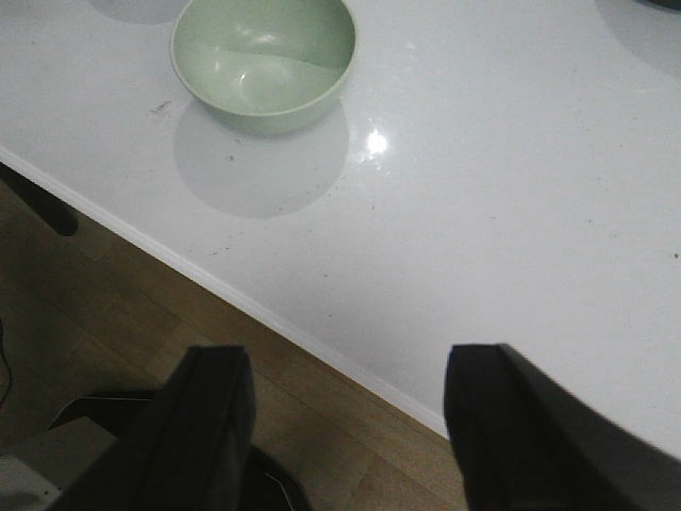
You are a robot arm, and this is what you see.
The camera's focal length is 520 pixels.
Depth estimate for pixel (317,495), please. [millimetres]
1027 millimetres
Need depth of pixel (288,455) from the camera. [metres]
1.05 metres
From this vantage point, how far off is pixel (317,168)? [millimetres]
403 millimetres
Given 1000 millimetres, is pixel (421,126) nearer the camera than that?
yes
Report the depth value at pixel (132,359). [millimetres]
1128 millimetres
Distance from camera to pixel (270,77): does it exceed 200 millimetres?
yes
